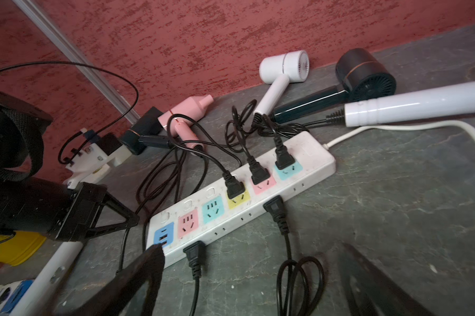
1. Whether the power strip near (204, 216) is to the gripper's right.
no
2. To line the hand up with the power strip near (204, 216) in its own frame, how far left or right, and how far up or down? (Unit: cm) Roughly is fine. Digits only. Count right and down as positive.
[-7, 10]
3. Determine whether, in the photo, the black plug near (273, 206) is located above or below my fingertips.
above
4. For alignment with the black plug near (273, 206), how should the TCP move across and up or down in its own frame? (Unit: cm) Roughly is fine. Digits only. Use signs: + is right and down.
[3, 8]
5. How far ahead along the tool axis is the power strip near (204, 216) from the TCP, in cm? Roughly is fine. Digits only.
13
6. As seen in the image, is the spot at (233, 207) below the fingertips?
no
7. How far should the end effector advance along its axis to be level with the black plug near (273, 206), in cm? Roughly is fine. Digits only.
12
